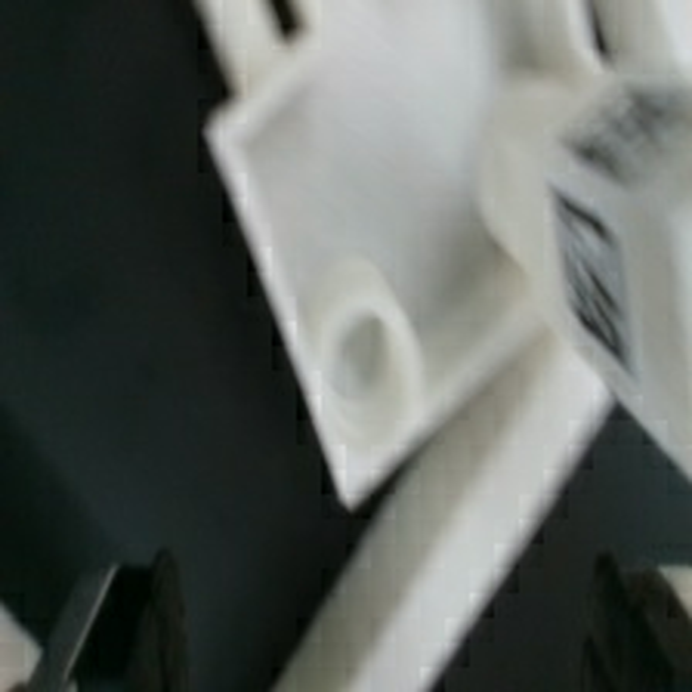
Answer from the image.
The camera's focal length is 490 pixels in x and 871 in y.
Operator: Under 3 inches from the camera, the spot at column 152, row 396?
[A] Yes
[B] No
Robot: B
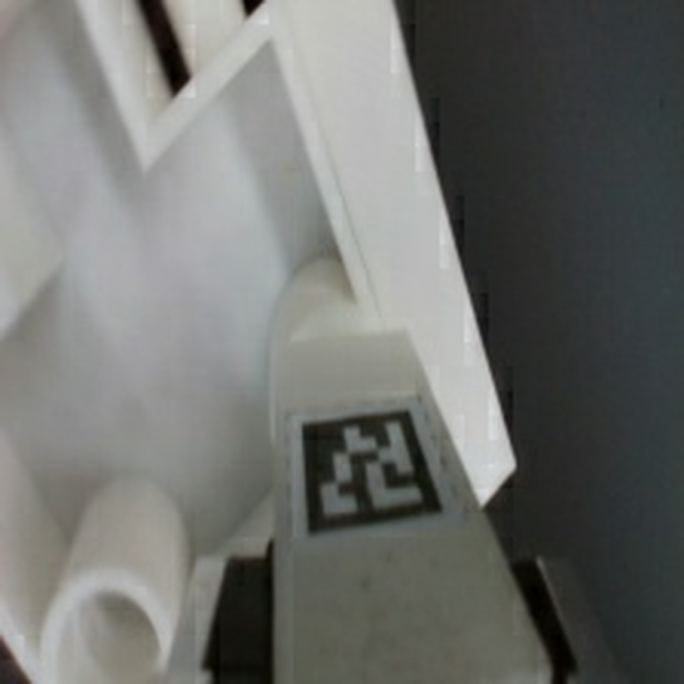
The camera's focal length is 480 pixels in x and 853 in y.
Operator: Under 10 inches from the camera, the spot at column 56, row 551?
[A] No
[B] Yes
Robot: B
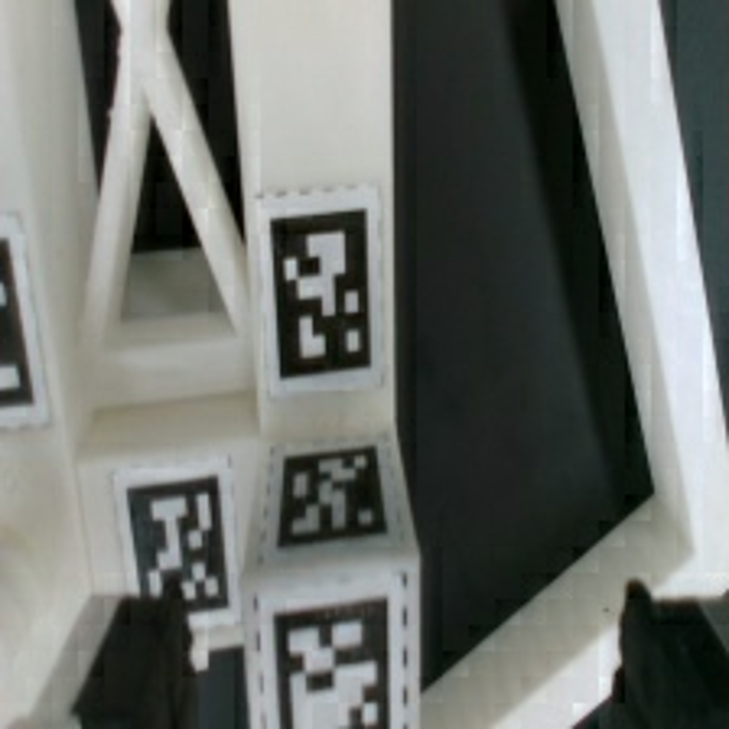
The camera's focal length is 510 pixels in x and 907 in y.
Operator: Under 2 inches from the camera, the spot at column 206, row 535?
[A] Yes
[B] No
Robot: B
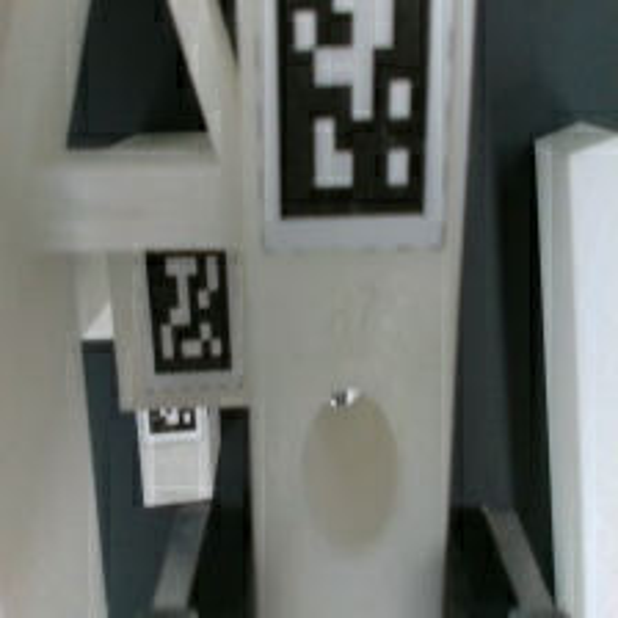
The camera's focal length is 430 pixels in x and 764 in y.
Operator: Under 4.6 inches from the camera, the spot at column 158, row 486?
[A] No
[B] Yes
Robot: A
